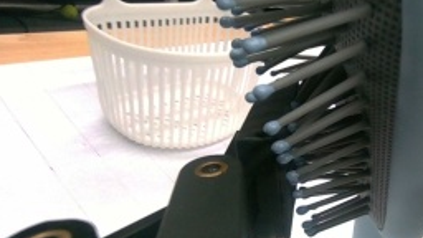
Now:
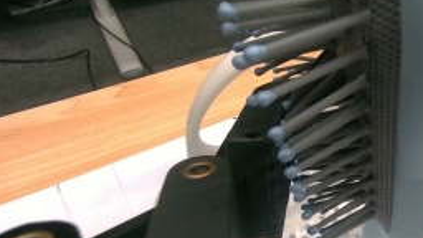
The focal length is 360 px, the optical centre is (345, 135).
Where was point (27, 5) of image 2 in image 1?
out of view
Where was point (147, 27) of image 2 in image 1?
hidden
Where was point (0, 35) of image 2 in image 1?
out of view
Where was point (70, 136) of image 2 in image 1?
out of view
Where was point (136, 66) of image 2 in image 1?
out of view
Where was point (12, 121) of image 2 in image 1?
out of view
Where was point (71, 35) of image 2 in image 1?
out of view
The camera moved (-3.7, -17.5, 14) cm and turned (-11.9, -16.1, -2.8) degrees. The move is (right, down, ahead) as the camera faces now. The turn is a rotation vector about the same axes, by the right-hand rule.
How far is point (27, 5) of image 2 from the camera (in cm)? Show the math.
Same point in image 1: out of view, so can't triangulate
Depth: about 128.9 cm
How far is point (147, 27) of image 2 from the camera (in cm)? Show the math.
Same point in image 1: hidden, so can't triangulate
Depth: about 135.8 cm
